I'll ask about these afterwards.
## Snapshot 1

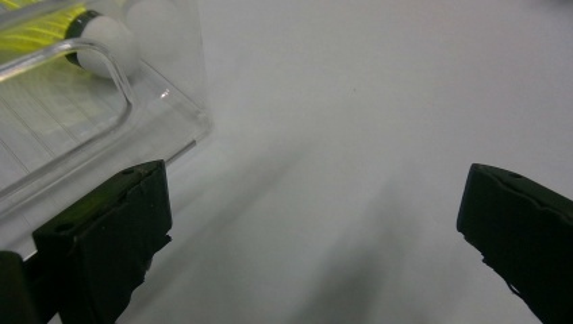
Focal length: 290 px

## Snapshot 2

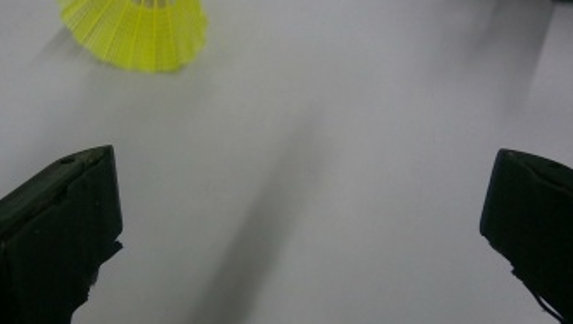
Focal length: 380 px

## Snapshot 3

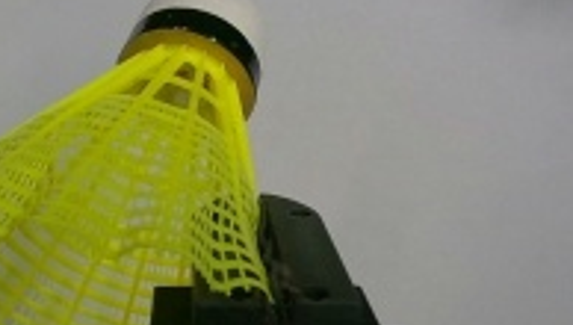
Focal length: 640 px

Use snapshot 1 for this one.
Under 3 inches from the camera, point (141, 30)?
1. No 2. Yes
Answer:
1. No
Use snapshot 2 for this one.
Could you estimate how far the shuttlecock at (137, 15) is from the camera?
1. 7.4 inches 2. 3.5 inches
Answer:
1. 7.4 inches
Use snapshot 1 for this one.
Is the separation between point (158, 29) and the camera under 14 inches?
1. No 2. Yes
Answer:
2. Yes
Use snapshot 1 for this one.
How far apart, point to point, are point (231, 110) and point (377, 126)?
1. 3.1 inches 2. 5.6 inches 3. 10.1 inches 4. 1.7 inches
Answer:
1. 3.1 inches
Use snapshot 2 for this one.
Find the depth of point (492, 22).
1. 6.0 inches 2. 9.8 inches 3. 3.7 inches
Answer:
2. 9.8 inches
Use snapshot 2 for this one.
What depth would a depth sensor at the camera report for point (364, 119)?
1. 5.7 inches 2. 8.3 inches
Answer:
2. 8.3 inches
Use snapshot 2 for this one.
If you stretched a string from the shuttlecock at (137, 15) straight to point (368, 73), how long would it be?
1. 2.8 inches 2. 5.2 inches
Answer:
2. 5.2 inches
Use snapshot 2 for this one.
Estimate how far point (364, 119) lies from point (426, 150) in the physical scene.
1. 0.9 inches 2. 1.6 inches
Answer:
2. 1.6 inches
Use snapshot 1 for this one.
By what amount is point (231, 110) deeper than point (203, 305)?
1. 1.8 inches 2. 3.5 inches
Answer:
1. 1.8 inches
